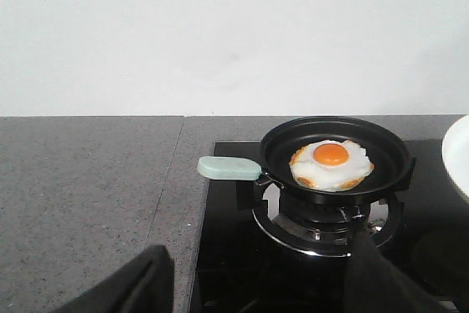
(1) Actual length of the pale green handle, please. Measure in m. No need to be exact. Reply in plain English.
Solution: The longest side of the pale green handle is approximately 0.06 m.
